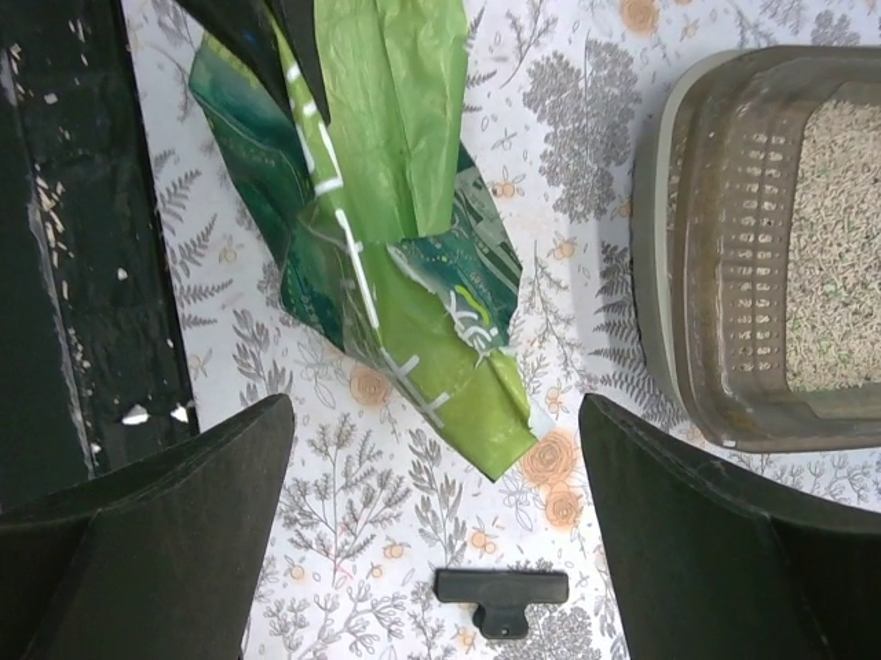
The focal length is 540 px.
Find the displacement vector from the gripper fingertips to the black clip, in cm, with components along the camera axes, x right, y down, z forward. (4.6, 16.8, 24.0)
